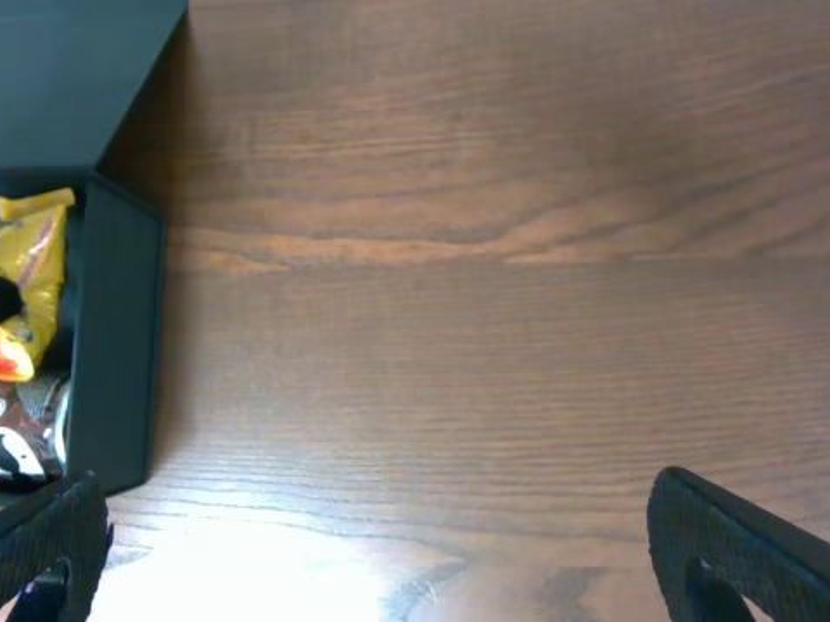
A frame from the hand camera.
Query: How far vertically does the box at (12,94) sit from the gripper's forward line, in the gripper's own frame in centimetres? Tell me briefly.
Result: 4.8 cm up in the wrist view.
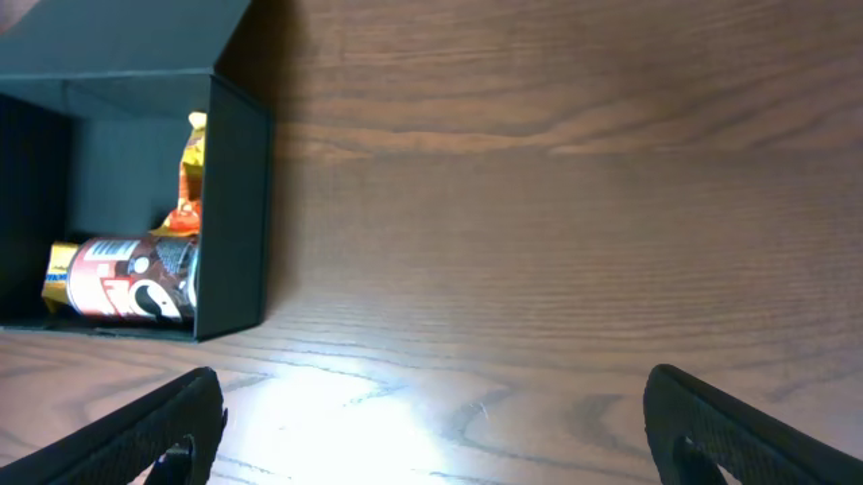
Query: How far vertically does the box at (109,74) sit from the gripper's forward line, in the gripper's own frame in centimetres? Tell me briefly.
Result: 5.1 cm up in the wrist view.
